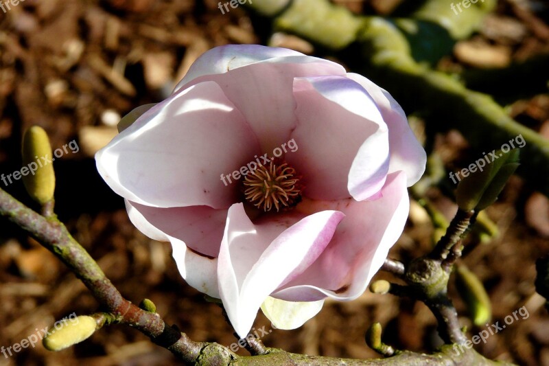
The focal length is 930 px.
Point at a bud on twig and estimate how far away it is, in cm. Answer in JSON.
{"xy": [38, 165], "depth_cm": 29.0}
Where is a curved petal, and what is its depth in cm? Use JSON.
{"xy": [268, 92], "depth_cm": 34.7}
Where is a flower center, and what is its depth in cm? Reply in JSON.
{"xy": [272, 187], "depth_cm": 38.0}
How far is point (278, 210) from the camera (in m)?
0.380
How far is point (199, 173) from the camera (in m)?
0.356
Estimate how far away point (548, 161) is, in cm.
38.3
